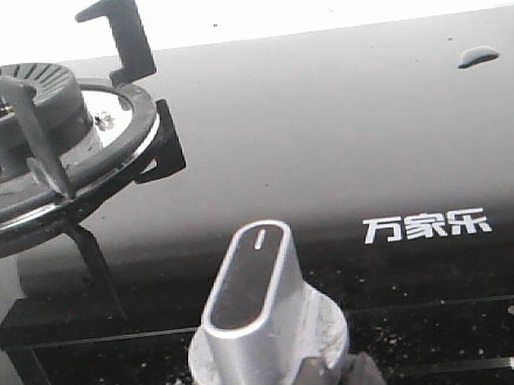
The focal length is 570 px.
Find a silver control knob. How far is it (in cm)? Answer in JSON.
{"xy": [262, 316], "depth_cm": 13.0}
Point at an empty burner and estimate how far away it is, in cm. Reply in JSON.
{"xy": [34, 131], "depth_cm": 24.9}
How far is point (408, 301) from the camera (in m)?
0.191
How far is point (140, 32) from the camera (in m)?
0.359
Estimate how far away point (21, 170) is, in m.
0.281
